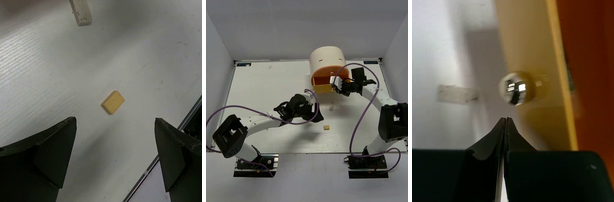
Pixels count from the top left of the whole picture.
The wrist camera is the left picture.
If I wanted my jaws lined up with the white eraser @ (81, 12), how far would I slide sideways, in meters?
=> 0.050 to the left
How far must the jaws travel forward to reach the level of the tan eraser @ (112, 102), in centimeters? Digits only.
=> 7.8
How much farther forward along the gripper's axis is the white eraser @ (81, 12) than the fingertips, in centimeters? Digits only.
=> 15.4
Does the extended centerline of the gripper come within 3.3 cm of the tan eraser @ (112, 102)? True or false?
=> False
